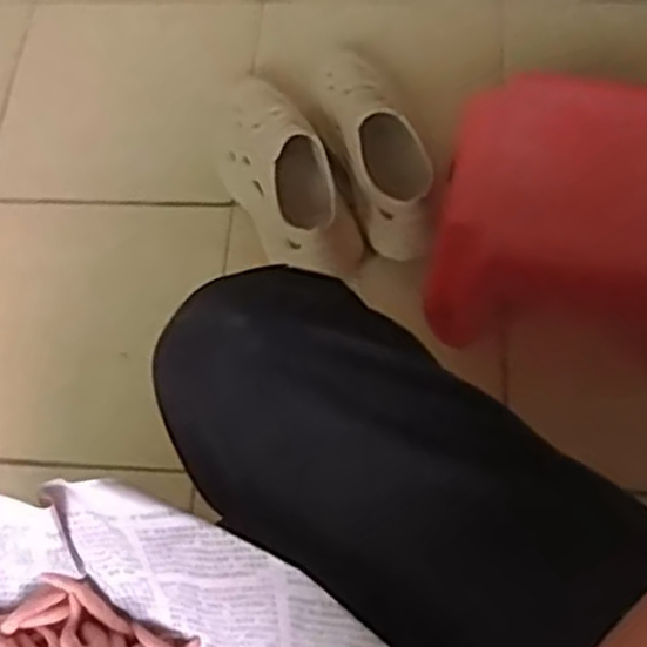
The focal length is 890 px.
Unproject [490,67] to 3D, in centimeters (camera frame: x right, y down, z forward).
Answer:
(19.5, -29.9, 102.8)

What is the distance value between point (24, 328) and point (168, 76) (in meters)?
0.376

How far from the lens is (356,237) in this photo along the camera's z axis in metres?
0.940

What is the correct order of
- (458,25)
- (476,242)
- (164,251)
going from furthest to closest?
(458,25)
(164,251)
(476,242)

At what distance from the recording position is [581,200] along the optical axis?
74.7cm

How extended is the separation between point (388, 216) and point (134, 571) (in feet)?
1.845

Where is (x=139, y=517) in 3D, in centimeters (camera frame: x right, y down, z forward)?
(-8.2, 8.6, 40.6)

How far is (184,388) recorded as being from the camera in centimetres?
44.1

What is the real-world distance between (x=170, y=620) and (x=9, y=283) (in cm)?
66.6

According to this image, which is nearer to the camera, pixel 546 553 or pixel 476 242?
pixel 546 553

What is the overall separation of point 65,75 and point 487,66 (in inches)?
20.71

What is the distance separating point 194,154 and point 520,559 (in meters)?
0.871

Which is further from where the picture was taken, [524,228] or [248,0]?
[248,0]

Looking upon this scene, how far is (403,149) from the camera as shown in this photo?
3.036 feet

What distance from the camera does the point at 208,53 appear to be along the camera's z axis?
1129 mm

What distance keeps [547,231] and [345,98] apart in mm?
316

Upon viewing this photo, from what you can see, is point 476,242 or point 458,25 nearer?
point 476,242

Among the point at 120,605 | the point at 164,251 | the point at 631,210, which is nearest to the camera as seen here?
the point at 120,605

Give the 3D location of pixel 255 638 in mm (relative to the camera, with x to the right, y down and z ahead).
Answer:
(-31, 142, 410)

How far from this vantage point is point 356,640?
380 mm

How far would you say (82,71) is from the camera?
44.20 inches

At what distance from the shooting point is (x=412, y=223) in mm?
900

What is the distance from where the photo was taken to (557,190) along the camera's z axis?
75.4 cm
